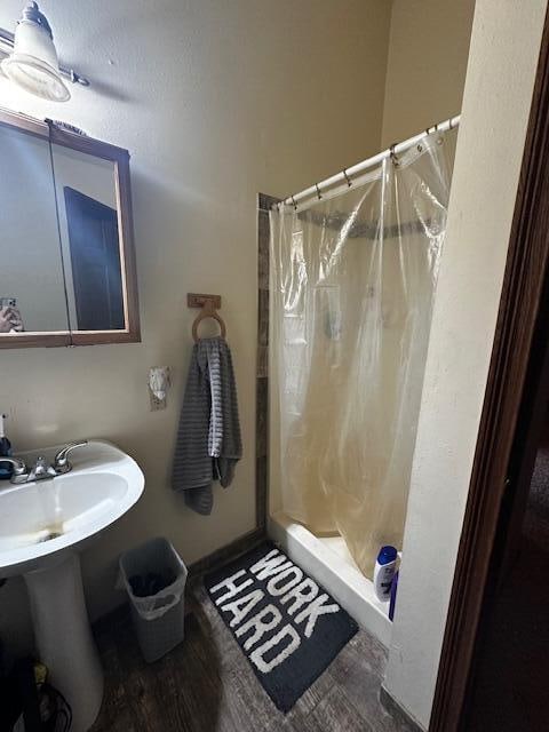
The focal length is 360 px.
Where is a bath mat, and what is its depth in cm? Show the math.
Pixel: (279, 620)
Opposite edges: (239, 557), (317, 677)
Size in pixels = √((317 − 239)² + (677 − 557)²) = 143 px
Actual size ≈ 52.0 cm
Distance from the camera = focal length × actual size / size in pixels = 360 × 52.0 / 143 = 130.9 cm
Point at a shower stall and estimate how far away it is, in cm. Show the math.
Pixel: (351, 360)
Opposite edges: (342, 603), (374, 159)
Size in pixels = √((374 − 342)² + (603 − 159)²) = 445 px
Actual size ≈ 174.7 cm
Distance from the camera = focal length × actual size / size in pixels = 360 × 174.7 / 445 = 141.3 cm
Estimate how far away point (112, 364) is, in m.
1.161
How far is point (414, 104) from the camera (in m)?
1.635
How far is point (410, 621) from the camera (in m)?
0.986
